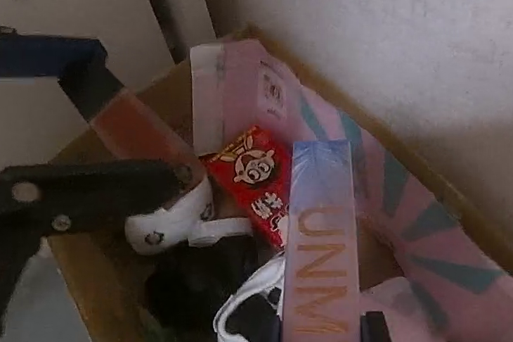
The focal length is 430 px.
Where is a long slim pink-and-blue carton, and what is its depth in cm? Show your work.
Pixel: (317, 270)
Endpoints: (282, 323), (360, 323)
Apparent size = 360 - 282 = 78 px
Physical size ≈ 2.1 cm
Distance = focal length × physical size / apparent size = 430 × 2.1 / 78 = 11.6 cm
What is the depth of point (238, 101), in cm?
27.7
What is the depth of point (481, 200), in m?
0.210
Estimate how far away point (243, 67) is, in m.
0.267
